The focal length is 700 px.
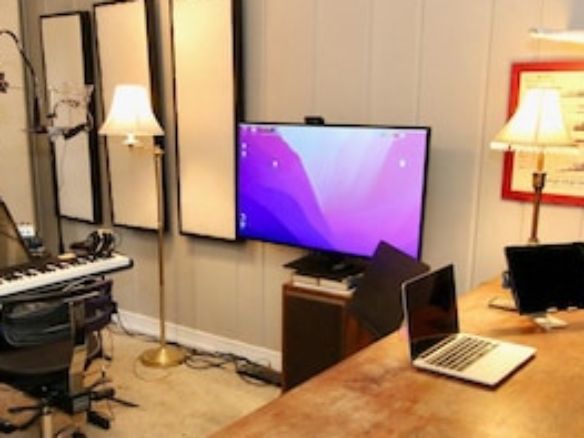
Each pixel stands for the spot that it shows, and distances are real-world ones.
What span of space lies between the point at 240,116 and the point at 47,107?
59.9 inches

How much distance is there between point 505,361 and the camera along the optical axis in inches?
81.4

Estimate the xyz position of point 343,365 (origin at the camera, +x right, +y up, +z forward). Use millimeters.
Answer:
(138, -425, 2030)

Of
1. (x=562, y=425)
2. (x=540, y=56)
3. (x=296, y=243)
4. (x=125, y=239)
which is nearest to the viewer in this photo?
(x=562, y=425)

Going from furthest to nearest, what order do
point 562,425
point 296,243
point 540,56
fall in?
point 296,243, point 540,56, point 562,425

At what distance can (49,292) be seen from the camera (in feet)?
8.75

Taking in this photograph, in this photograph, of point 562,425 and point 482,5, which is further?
point 482,5

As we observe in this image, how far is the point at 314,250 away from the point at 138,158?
1.25m

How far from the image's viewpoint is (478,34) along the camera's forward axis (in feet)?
9.77

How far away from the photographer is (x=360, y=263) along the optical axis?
3349mm

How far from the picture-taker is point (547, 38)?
2.77 m

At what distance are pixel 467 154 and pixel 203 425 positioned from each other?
5.44ft

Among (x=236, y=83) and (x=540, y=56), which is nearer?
(x=540, y=56)

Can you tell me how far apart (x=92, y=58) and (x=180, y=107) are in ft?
2.41

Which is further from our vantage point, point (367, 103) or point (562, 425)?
point (367, 103)

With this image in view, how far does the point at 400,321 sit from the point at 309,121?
1.11m

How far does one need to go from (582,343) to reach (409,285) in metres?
0.62

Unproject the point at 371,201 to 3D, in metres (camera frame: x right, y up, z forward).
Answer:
(0.33, 0.07, 3.15)

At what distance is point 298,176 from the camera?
3324 mm

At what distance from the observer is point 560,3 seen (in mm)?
2807

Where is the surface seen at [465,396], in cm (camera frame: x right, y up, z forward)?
(43, -46, 186)

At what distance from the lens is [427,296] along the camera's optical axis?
2109 millimetres
